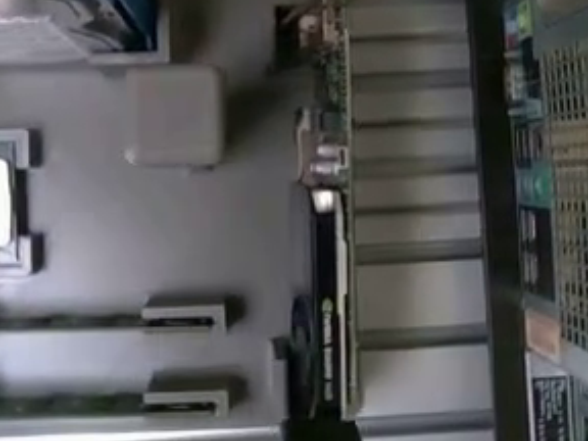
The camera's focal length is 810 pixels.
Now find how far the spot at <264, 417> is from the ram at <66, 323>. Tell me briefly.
Roughly 9.8 centimeters in a straight line.

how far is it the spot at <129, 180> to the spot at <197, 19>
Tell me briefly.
Roughly 8.0 centimeters.

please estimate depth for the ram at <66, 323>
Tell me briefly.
I'd say 36.0 centimeters.

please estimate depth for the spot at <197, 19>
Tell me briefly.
36.0 centimeters or so.

